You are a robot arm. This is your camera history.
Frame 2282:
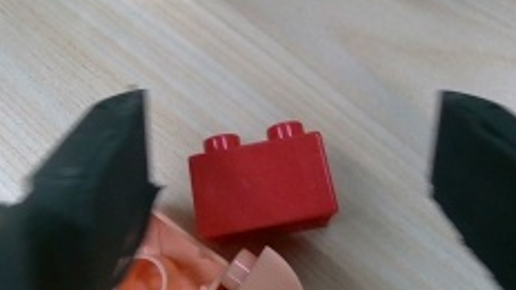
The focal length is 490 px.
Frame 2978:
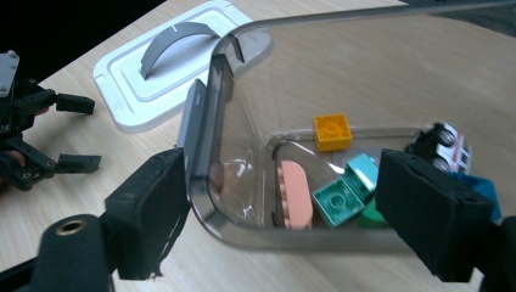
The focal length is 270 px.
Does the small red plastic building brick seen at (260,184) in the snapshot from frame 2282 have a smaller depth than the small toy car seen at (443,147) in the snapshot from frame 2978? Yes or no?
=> Yes.
